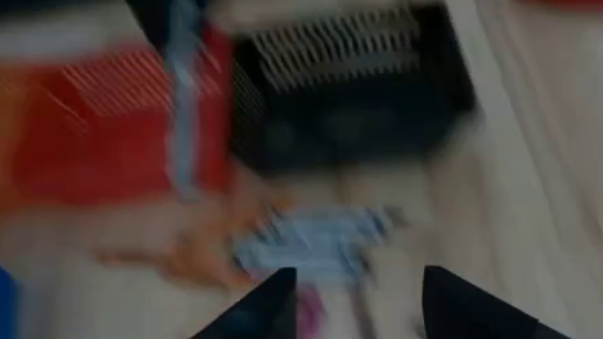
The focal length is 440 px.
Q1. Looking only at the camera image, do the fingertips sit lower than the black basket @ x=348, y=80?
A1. Yes.

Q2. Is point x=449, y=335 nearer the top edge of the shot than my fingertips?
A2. No.

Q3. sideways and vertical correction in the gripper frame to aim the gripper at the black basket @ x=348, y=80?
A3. 11 mm to the right, then 30 mm up.

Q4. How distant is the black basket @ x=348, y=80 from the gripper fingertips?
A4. Roughly 263 mm.

